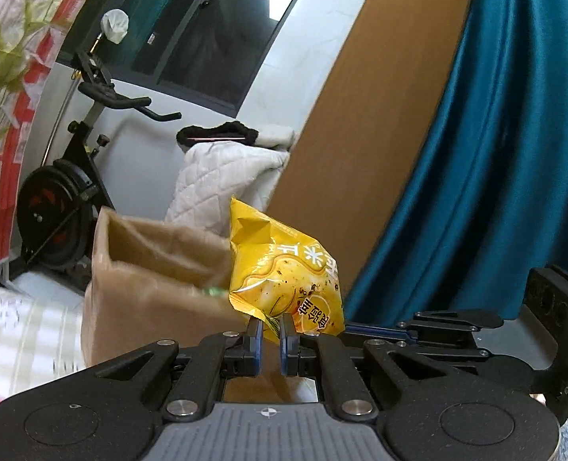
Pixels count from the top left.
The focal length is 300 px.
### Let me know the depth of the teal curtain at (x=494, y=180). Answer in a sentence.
From where the picture was taken, the teal curtain at (x=494, y=180) is about 59.1 centimeters away.

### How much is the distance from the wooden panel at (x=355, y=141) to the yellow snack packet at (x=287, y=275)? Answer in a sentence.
A straight line from the wooden panel at (x=355, y=141) to the yellow snack packet at (x=287, y=275) would be 64.3 centimeters long.

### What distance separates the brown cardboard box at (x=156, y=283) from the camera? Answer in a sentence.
The distance between the lens and the brown cardboard box at (x=156, y=283) is 22.4 centimeters.

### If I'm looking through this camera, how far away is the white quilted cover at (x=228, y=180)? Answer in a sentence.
The white quilted cover at (x=228, y=180) sits 85.0 centimeters from the camera.

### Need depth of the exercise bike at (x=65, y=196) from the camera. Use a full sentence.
The camera's distance to the exercise bike at (x=65, y=196) comes out to 96.1 centimeters.

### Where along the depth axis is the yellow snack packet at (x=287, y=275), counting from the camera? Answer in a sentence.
The distance between the lens and the yellow snack packet at (x=287, y=275) is 14.9 centimeters.

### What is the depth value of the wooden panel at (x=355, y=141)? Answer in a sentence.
From where the picture was taken, the wooden panel at (x=355, y=141) is about 71.3 centimeters away.

